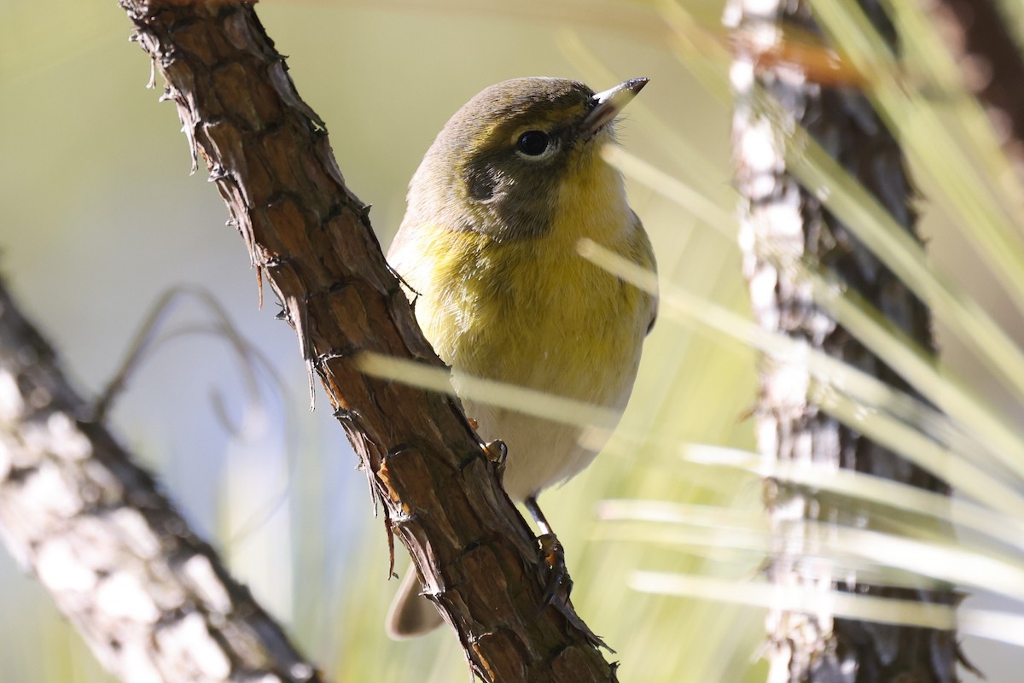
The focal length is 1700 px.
(1) For this photo, is the small bird or point (80, 583) closer to the camera?
Solution: point (80, 583)
(2) Distance from the small bird located at (526, 275) to point (80, 583)? I need it in cm.
Solution: 9.8 cm
(3) Tell me the distance from the viewpoint to point (551, 237). I need it in cm.
Solution: 31.6 cm
(4) Is it more than 20 cm from the camera to point (503, 125)? True or false?
Solution: true
(5) what depth is point (59, 113) at
I need it in cm.
Solution: 42.0 cm
(6) Please determine how far apart point (59, 113) and point (551, 237) are. I need it in cm.
Solution: 16.3 cm
